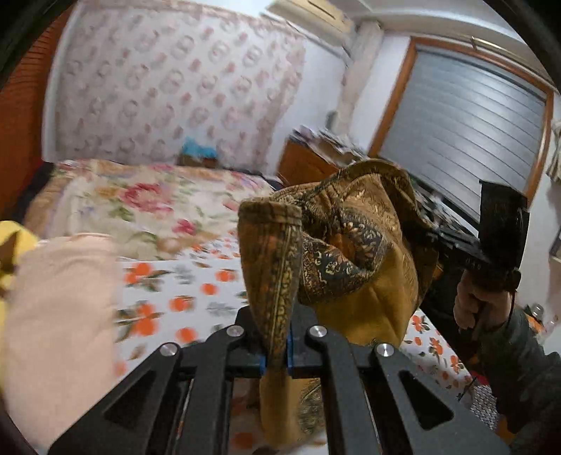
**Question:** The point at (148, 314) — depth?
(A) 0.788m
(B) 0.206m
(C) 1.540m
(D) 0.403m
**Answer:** (B) 0.206m

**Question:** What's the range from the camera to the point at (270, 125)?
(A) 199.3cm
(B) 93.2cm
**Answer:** (A) 199.3cm

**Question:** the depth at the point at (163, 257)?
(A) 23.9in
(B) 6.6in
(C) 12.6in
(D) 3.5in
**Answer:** (A) 23.9in

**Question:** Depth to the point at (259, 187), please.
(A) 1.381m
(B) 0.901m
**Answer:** (A) 1.381m

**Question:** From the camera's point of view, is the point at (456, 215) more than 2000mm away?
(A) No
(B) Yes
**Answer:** (A) No

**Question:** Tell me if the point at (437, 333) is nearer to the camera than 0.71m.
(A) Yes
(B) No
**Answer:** (A) Yes

